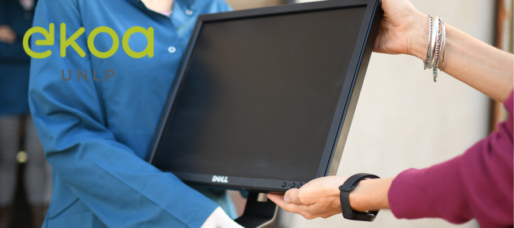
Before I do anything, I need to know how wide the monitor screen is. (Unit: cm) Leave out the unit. 29.5
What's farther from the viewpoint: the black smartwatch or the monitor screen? monitor screen
